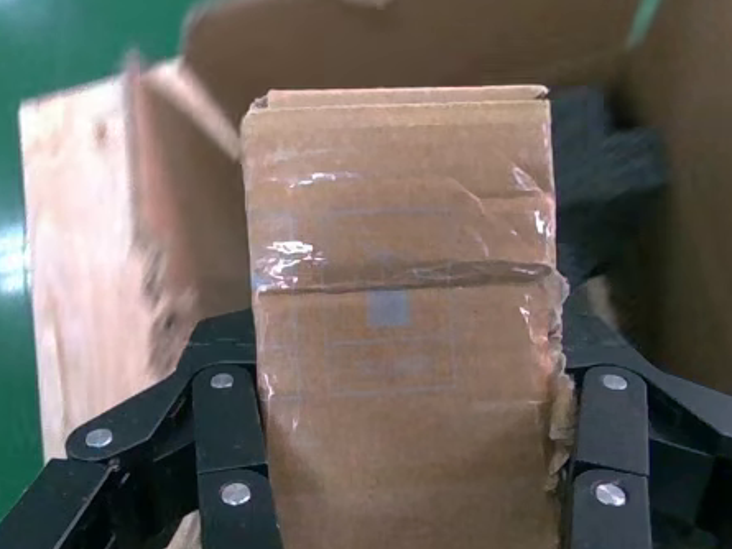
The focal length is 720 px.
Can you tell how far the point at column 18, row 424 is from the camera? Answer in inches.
The point at column 18, row 424 sits about 21.2 in away.

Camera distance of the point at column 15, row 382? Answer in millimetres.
Depth: 544 mm.

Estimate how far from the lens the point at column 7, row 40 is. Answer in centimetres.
Looks like 60.2 cm.

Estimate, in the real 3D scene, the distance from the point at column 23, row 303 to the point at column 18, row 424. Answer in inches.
Somewhere around 3.7 in.

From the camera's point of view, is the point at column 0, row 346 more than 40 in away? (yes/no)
No.

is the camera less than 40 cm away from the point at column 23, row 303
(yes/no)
No.

